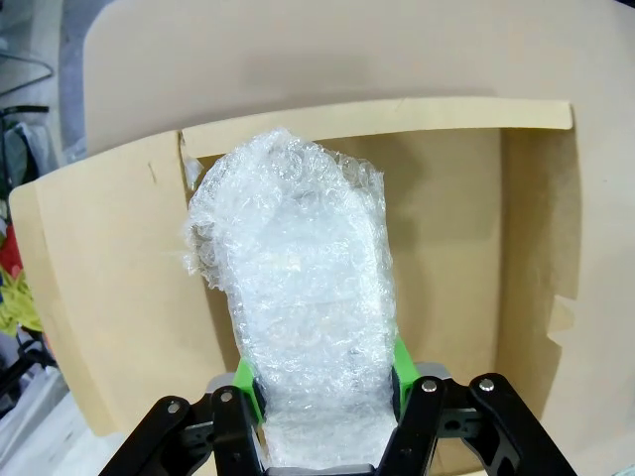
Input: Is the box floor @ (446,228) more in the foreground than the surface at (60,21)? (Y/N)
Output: Y
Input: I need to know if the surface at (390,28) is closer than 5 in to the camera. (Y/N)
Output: N
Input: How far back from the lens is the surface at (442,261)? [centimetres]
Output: It's roughly 24.4 cm from the lens.
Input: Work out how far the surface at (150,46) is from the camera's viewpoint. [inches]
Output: About 8.2 in.
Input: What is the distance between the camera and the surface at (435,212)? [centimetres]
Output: Roughly 23.5 cm from the viewpoint.
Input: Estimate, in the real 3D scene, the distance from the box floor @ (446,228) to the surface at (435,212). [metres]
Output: I'd say 0.014 m.
